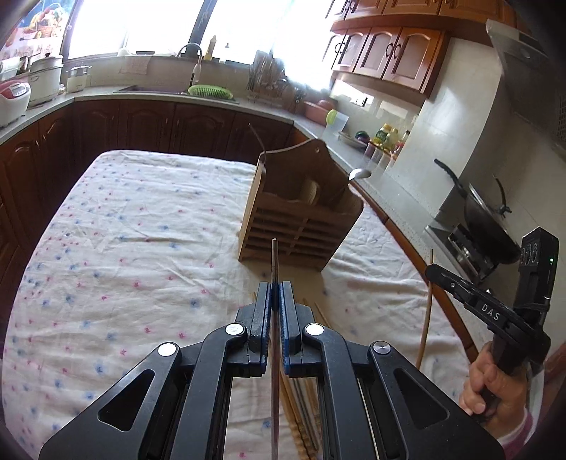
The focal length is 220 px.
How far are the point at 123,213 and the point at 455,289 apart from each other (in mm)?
461

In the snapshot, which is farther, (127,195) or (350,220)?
(127,195)

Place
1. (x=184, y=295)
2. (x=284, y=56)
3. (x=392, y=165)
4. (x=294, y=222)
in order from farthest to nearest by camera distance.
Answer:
(x=284, y=56), (x=392, y=165), (x=294, y=222), (x=184, y=295)

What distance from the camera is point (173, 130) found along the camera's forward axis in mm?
1072

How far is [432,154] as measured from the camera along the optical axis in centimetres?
70.0

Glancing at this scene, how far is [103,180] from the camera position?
34.2 cm

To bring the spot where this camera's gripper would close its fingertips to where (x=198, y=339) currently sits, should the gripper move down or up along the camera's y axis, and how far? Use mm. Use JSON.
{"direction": "down", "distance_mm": 81}

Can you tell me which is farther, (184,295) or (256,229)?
(256,229)

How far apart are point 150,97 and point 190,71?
56.5cm

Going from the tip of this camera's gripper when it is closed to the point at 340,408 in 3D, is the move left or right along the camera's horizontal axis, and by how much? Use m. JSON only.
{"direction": "right", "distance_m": 0.017}

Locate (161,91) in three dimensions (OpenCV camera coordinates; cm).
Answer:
(-83.8, -106.9, 124.2)

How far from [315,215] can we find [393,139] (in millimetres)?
1175

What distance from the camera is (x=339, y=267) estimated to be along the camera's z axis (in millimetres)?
374

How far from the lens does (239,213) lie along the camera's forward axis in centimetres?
40.2

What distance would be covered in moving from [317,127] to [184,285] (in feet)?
4.43

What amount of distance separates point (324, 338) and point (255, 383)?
6.83 inches

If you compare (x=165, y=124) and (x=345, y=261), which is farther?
(x=165, y=124)

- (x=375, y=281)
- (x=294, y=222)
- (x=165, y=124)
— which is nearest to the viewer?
(x=294, y=222)

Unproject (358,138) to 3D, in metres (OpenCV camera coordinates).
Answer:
(0.578, -0.630, 1.287)

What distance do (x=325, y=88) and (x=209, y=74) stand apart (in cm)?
101.9

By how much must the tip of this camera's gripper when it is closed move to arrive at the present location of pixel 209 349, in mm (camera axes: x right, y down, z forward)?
(-20, 4, -68)

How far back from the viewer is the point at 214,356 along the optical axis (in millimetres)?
59

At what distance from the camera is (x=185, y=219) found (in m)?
0.34

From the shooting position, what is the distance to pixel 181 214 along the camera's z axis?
1.141 ft

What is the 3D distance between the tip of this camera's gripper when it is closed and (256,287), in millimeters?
165

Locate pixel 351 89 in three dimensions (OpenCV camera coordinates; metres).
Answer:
(0.682, -1.222, 1.492)

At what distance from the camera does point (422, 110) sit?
0.71 meters
